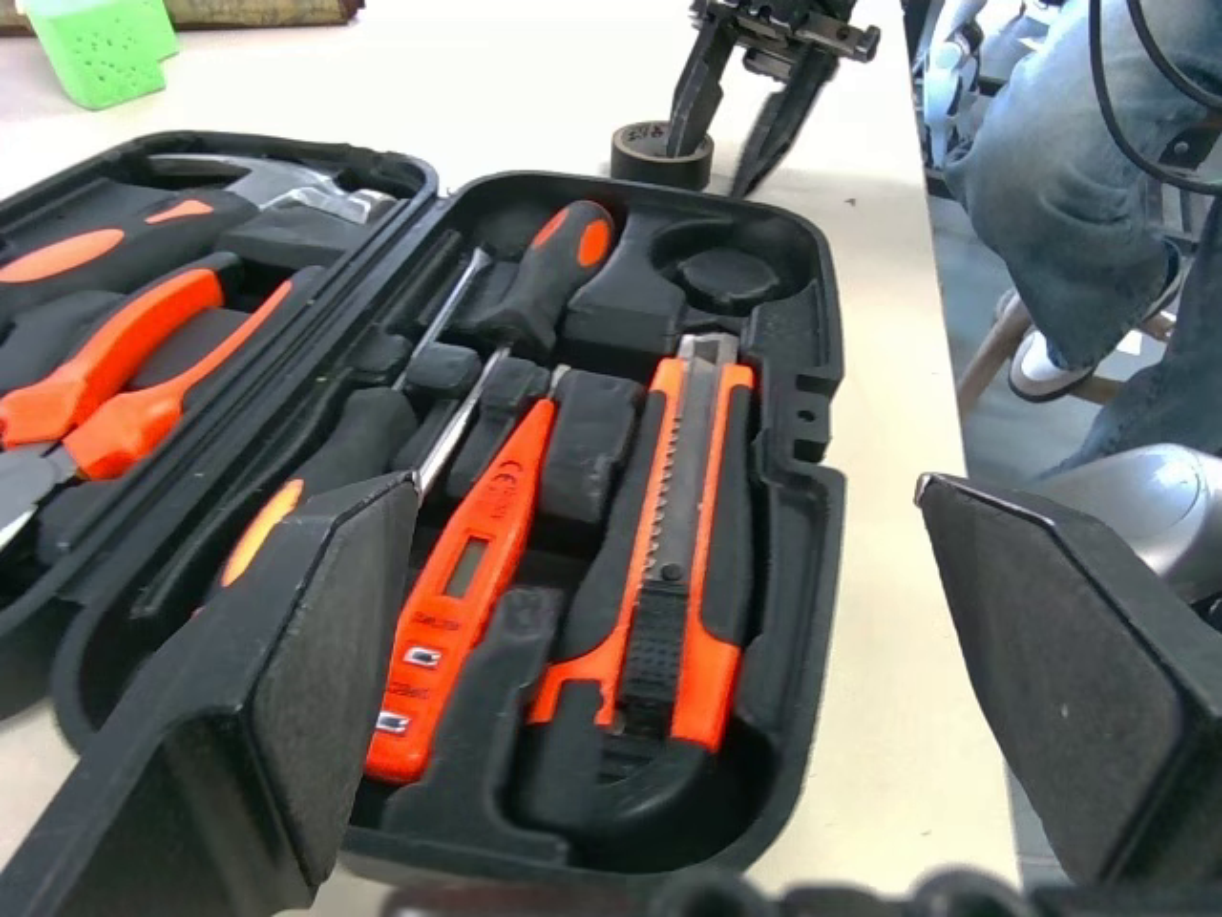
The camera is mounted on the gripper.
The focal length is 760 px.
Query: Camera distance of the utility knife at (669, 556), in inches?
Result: The depth is 6.7 inches.
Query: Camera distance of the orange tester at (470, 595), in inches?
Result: The depth is 6.4 inches.
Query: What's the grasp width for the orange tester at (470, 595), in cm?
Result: I'd say 1.9 centimetres.
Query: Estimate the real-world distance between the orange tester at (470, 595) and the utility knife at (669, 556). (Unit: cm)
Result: I get 4.5 centimetres.
